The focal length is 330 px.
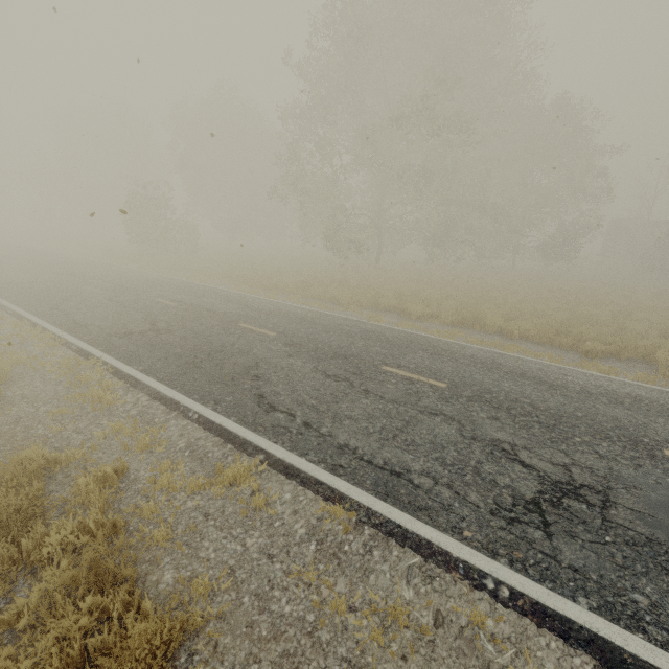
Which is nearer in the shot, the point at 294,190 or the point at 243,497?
the point at 243,497

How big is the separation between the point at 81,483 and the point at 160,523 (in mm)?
1194

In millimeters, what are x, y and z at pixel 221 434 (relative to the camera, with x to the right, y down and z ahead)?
(-1857, 1634, 5477)

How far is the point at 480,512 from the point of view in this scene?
13.4 ft

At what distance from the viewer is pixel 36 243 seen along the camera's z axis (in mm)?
32062

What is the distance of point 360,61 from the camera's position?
2159 cm

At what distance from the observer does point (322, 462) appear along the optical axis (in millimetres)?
4840

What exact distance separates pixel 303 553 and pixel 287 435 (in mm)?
1924

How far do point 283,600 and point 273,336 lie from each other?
22.9 feet

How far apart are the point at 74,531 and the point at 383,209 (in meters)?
26.3

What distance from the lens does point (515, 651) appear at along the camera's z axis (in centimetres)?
291

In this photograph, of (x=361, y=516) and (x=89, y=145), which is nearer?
(x=361, y=516)

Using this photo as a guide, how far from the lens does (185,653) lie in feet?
9.14

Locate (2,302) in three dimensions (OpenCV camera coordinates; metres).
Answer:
(-11.77, -1.13, 11.86)

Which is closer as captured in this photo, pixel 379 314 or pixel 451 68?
pixel 379 314

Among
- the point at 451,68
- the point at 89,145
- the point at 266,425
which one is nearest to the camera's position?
the point at 266,425

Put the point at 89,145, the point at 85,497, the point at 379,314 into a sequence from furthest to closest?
the point at 89,145 → the point at 379,314 → the point at 85,497

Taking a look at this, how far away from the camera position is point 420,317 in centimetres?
1333

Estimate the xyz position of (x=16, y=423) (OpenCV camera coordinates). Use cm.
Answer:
(-532, 149, 559)

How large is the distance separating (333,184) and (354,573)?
858 inches

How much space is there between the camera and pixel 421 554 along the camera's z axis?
3.68 m

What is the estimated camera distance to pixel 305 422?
5703mm
